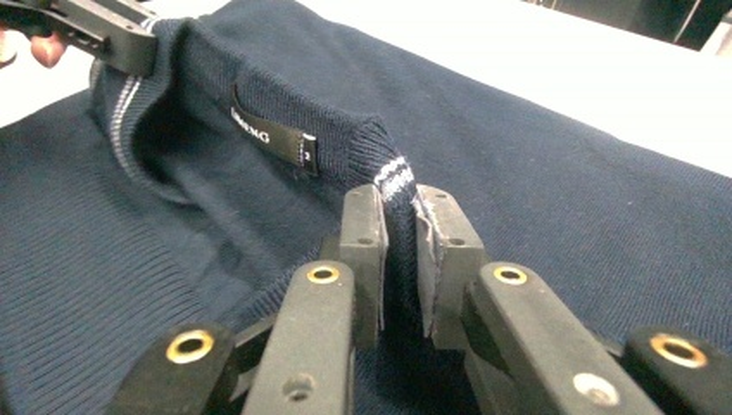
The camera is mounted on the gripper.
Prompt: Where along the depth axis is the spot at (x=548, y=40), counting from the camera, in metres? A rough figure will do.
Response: About 0.37 m.

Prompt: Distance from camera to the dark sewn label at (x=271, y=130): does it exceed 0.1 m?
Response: Yes.

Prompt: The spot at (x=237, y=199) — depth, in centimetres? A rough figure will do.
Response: About 20 cm.

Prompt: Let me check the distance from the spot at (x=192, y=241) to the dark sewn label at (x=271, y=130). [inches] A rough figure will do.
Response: About 3 in.

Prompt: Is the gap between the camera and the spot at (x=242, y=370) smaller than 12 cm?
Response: Yes.

